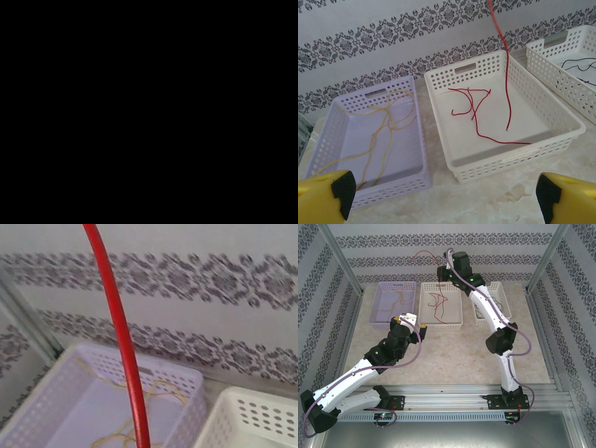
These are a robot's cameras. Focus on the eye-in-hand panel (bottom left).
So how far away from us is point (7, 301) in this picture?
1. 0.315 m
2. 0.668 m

2

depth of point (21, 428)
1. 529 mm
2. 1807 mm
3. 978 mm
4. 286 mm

1

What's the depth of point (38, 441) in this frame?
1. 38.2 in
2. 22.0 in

2

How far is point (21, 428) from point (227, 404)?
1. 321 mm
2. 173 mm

1

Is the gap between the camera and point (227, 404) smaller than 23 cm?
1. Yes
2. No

2

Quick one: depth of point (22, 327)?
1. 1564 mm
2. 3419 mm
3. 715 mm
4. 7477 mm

3

